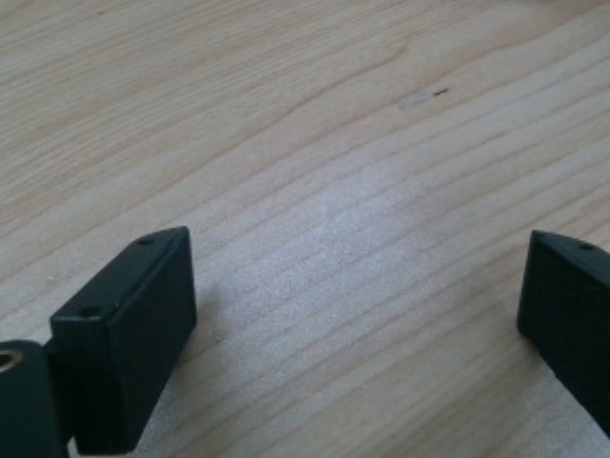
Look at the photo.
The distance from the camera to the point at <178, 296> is 0.086 metres.
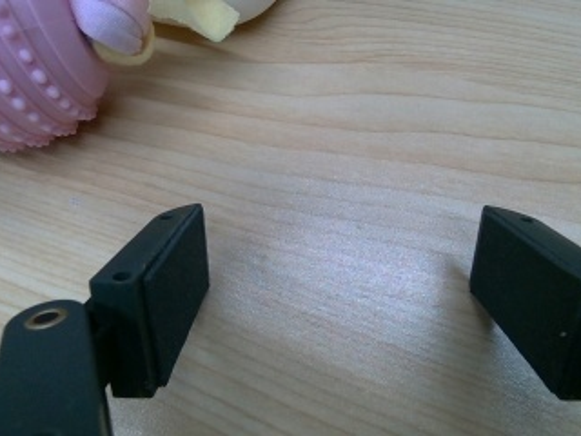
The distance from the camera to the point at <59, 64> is 0.100 metres.
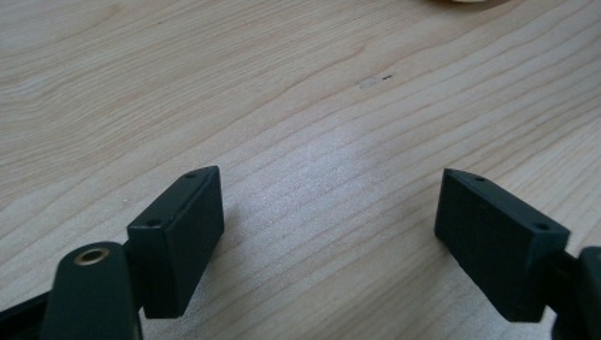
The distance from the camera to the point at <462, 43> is 0.151 metres.
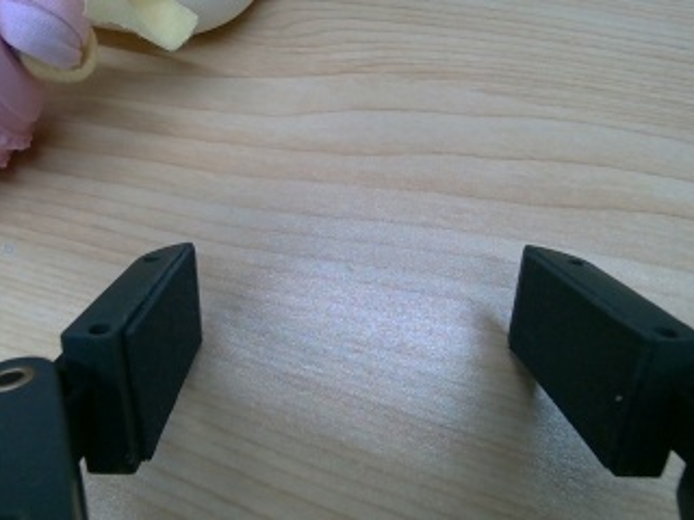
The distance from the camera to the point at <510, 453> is 0.094 metres.
